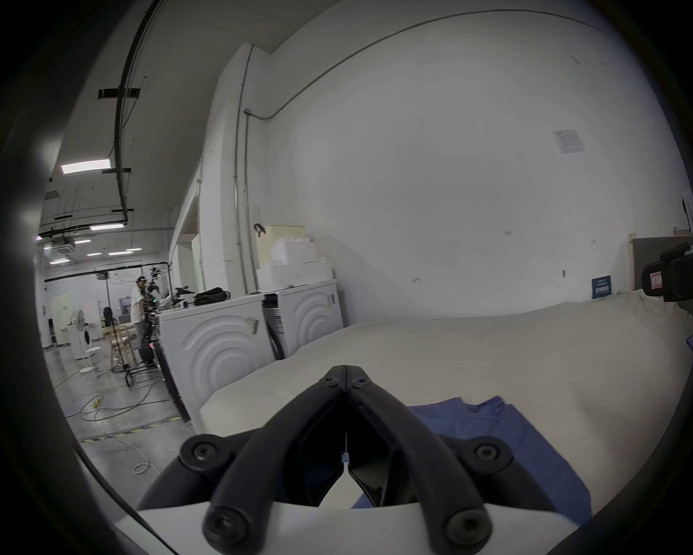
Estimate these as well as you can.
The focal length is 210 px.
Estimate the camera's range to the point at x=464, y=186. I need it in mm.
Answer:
1052 mm
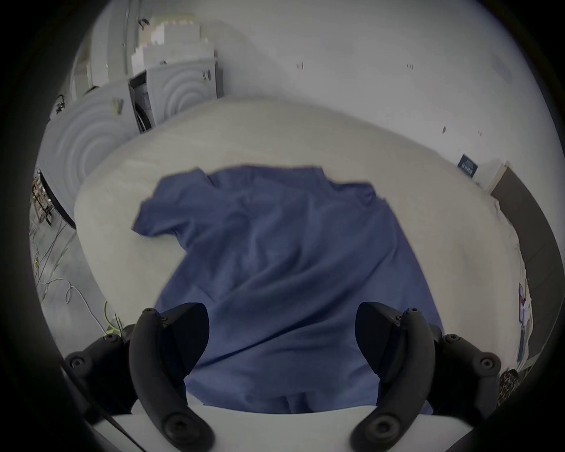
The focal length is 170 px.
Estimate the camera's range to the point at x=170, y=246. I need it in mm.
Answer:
197 mm
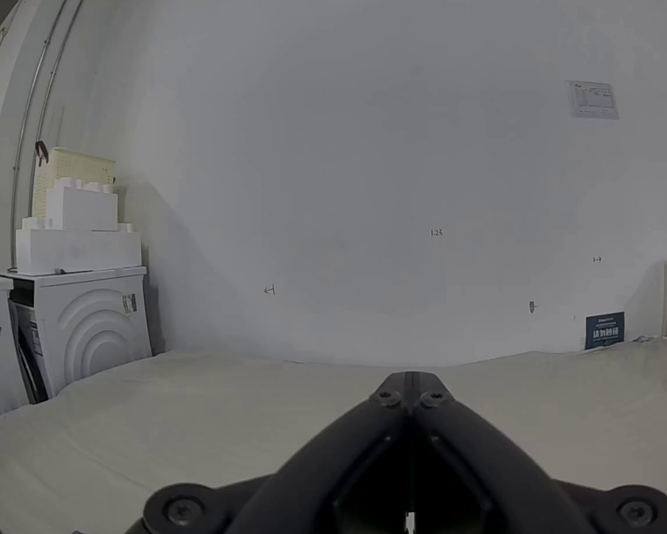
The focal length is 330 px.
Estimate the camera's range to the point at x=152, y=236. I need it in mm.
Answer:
1483 mm
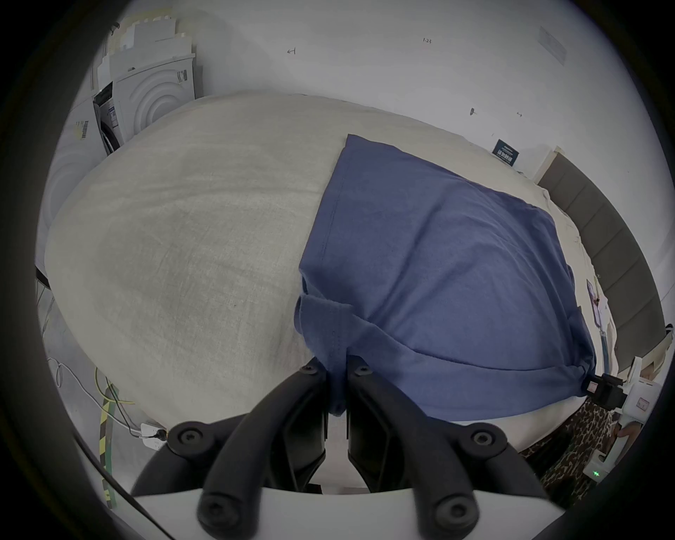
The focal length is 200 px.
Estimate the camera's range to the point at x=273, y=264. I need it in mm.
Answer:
177 mm
